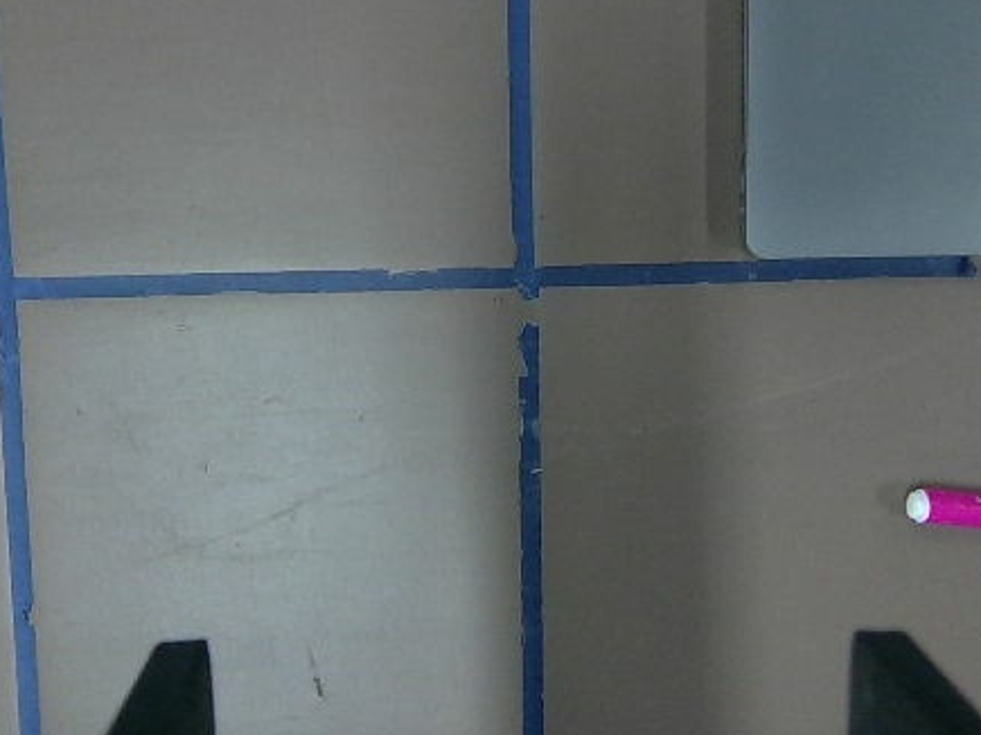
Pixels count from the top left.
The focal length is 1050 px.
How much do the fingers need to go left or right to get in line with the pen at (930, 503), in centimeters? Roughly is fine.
right 21cm
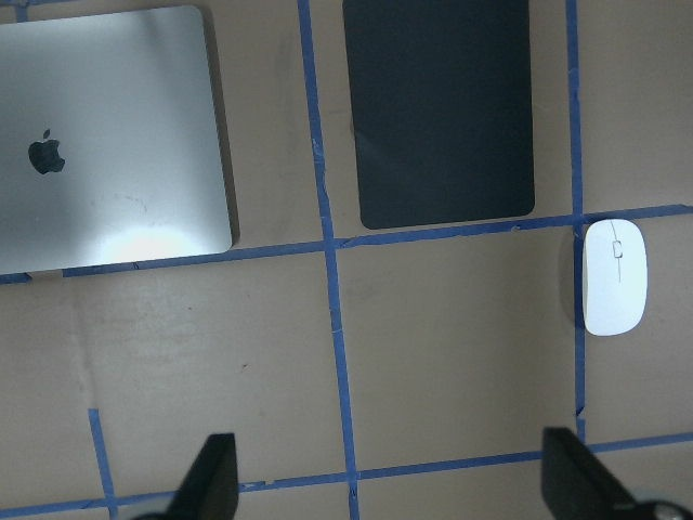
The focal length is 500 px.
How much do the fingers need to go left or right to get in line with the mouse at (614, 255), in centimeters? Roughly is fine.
right 24cm
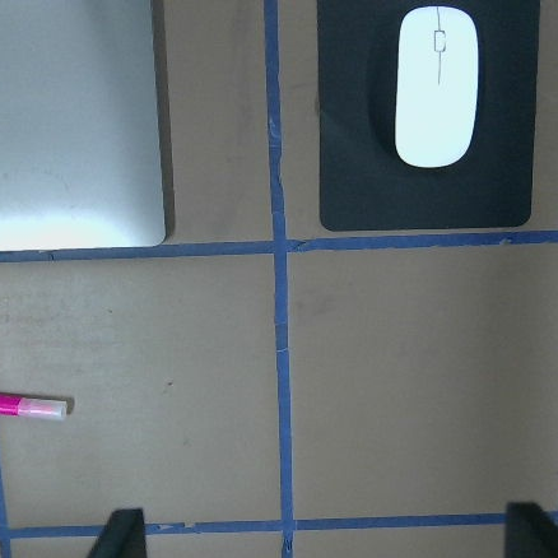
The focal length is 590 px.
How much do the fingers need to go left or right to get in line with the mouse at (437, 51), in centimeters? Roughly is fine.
right 10cm
